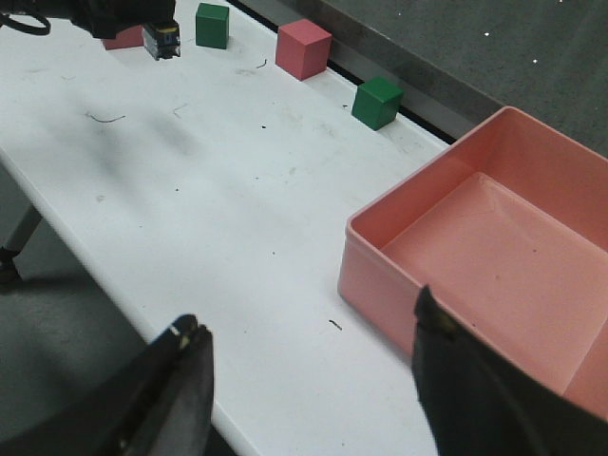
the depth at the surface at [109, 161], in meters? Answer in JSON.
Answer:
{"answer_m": 0.555}
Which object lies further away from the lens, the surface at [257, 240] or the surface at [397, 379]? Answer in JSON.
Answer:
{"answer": "surface at [257, 240]"}
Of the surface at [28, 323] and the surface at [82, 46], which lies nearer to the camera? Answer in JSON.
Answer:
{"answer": "surface at [82, 46]"}
